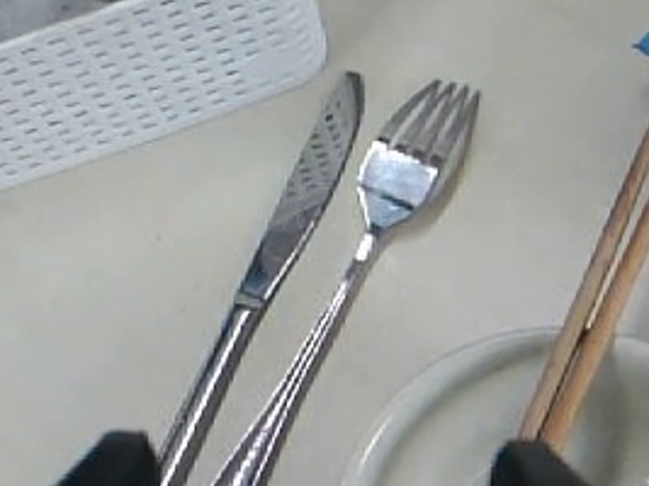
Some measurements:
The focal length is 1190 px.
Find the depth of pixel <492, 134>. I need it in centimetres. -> 43.6 cm from the camera.
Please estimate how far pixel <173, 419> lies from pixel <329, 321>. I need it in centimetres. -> Around 6.4 cm.
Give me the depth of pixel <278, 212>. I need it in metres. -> Around 0.437 m.
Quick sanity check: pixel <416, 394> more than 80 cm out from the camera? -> Nope
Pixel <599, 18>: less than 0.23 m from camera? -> Nope
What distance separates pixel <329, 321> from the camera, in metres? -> 0.415 m.
